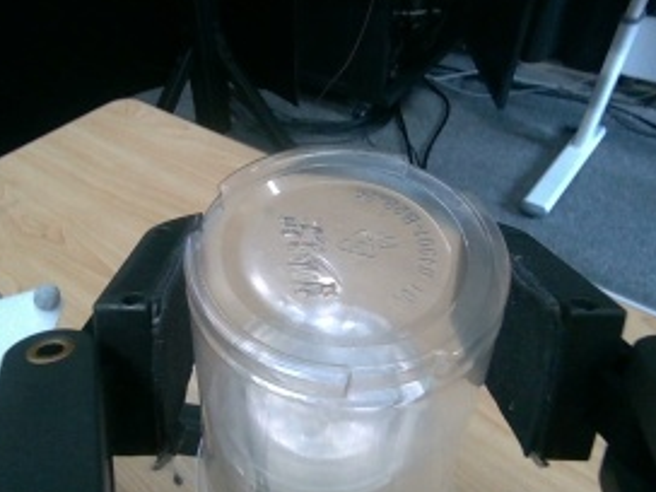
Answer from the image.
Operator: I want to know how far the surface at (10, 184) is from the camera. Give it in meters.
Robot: 0.463 meters.
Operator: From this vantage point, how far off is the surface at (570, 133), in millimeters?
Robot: 1724 millimeters.
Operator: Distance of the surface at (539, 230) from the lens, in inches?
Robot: 54.1 inches.
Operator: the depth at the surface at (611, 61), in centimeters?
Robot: 142.9 centimeters.
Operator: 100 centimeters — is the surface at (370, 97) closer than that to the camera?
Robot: No.
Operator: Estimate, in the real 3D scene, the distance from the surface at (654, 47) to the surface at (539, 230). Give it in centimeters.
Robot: 54.7 centimeters.
